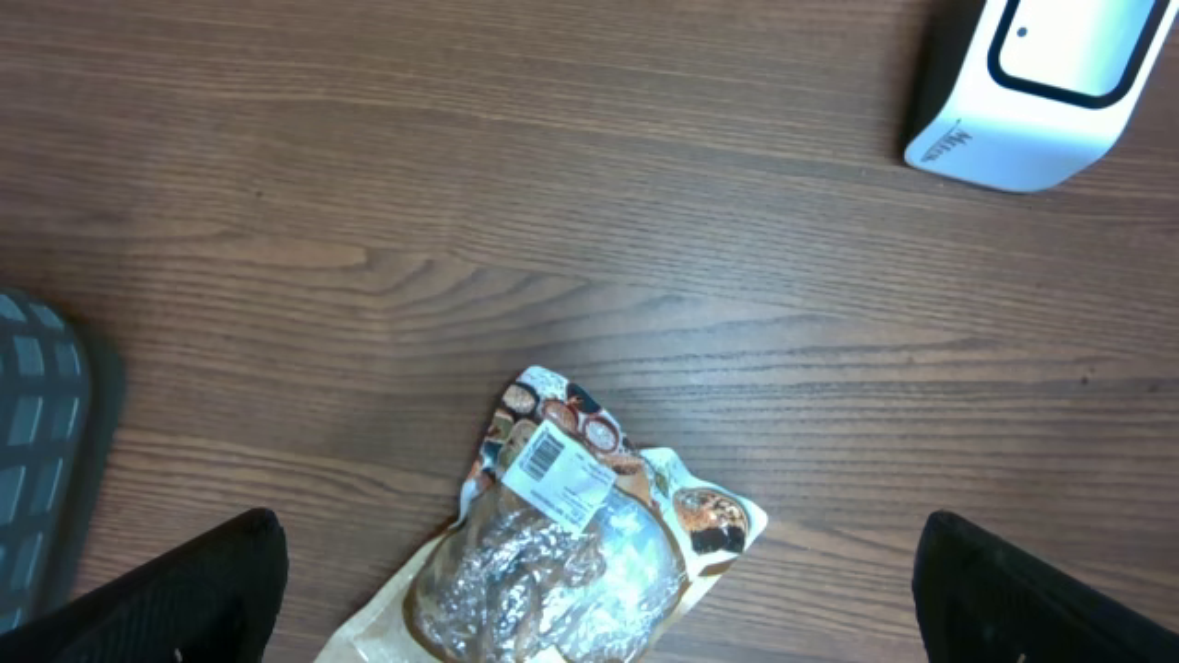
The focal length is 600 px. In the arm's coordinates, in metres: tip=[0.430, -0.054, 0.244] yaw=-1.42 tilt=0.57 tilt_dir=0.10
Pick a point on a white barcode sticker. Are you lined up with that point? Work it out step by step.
White barcode sticker: pixel (555, 476)
Spot straight below the gripper: (577, 443)
Error right in the picture ≈ -0.012 m
Error up in the picture ≈ -0.016 m
Picture right, in the arm's axes = (cos(yaw), sin(yaw)) = (cos(-1.42), sin(-1.42)) = (0.150, -0.989)
Picture up, in the arm's axes = (-sin(yaw), cos(yaw)) = (0.989, 0.150)
Move = error right × picture right + error up × picture up = -0.012 × (0.150, -0.989) + (-0.016) × (0.989, 0.150) = (-0.018, 0.009) m
New position = tip + move = (0.430, -0.054) + (-0.018, 0.009) = (0.412, -0.045) m
Distance to move = √((-0.018)² + 0.009²) = 0.02012 m
Lined up (within 0.02 m)? 0.02012 ≥ 0.02, so no
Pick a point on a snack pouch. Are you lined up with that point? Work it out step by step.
Snack pouch: pixel (592, 542)
Spot straight below the gripper: (577, 443)
Error right in the picture ≈ 0.008 m
Error up in the picture ≈ -0.049 m
Picture right, in the arm's axes = (cos(yaw), sin(yaw)) = (cos(-1.42), sin(-1.42)) = (0.150, -0.989)
Picture up, in the arm's axes = (-sin(yaw), cos(yaw)) = (0.989, 0.150)
Move = error right × picture right + error up × picture up = 0.008 × (0.150, -0.989) + (-0.049) × (0.989, 0.150) = (-0.047, -0.015) m
New position = tip + move = (0.430, -0.054) + (-0.047, -0.015) = (0.383, -0.069) m
Distance to move = √((-0.047)² + (-0.015)²) = 0.049 m
Lined up (within 0.02 m)? 0.049 ≥ 0.02, so no
